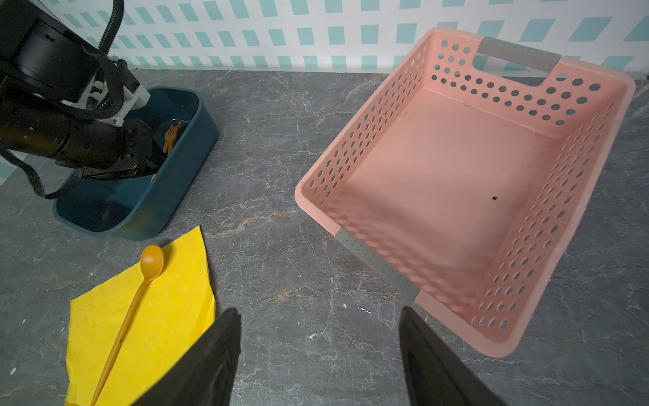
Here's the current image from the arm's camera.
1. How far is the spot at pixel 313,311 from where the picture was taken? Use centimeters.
around 26.3 cm
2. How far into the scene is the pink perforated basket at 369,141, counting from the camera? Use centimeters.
around 31.4 cm
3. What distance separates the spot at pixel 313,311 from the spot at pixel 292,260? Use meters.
around 0.062 m
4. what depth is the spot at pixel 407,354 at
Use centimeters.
around 8.8 cm
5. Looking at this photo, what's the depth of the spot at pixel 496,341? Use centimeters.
around 16.0 cm
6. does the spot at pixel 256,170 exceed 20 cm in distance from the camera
yes
